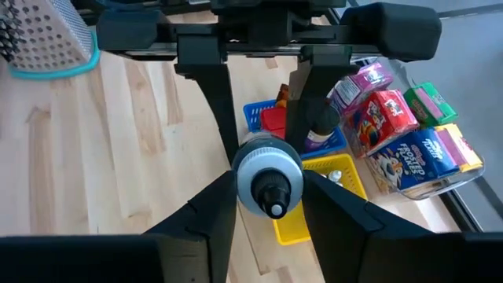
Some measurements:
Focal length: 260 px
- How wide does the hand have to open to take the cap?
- 14 mm
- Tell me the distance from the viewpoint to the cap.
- 93 mm
